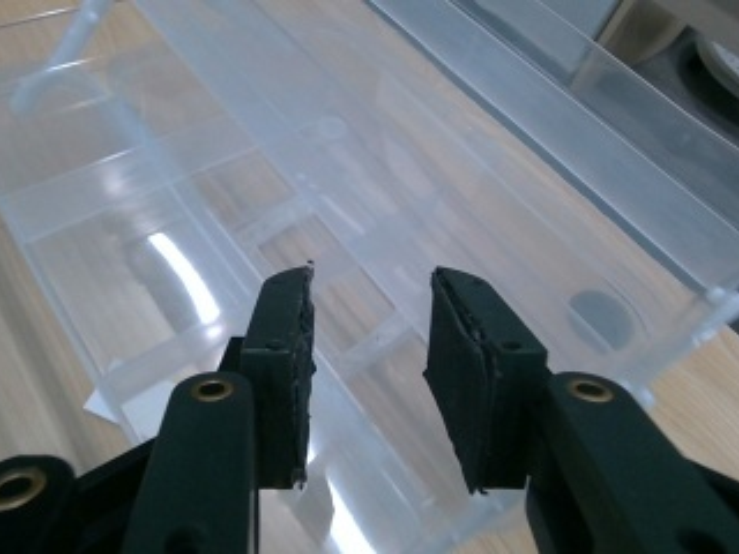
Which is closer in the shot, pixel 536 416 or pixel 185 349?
pixel 536 416

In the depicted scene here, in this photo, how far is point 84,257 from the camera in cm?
30.9

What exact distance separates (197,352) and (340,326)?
0.091 metres

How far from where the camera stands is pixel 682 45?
1753 millimetres

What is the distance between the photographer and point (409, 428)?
30.3 cm

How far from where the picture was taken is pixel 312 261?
0.346 m

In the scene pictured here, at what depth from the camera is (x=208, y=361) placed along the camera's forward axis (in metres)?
0.295

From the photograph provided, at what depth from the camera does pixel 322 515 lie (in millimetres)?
267

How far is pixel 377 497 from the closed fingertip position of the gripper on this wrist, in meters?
0.202

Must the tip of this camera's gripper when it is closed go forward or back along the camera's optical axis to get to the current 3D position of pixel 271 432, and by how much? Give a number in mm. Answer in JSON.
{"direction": "back", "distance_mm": 36}

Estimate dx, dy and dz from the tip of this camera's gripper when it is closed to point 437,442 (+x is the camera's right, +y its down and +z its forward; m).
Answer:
(0.040, 0.092, 0.190)

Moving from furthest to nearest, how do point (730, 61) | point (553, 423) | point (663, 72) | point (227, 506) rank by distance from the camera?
1. point (663, 72)
2. point (730, 61)
3. point (553, 423)
4. point (227, 506)

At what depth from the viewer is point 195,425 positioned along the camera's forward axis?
2.33 inches

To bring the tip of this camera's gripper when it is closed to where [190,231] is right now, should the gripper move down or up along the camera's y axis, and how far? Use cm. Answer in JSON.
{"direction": "up", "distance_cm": 3.7}

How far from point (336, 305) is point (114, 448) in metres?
0.155

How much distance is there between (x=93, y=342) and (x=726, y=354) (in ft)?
1.414

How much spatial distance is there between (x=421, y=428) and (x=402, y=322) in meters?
0.070

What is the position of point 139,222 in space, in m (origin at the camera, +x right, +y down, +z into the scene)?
(-0.157, -0.037, 0.330)

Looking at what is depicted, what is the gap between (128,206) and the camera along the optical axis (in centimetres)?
33.4

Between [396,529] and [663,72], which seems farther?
[663,72]

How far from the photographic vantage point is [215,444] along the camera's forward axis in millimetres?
56

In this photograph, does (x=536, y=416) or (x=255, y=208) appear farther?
(x=255, y=208)

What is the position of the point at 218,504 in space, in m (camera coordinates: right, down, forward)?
(-0.015, 0.022, 0.048)

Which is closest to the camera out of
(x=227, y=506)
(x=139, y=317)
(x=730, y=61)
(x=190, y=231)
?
(x=227, y=506)

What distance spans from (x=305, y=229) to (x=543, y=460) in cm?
29.9

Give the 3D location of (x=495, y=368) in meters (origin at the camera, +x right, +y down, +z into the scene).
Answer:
(0.018, 0.013, 0.075)

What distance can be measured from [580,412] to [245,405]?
0.043 m
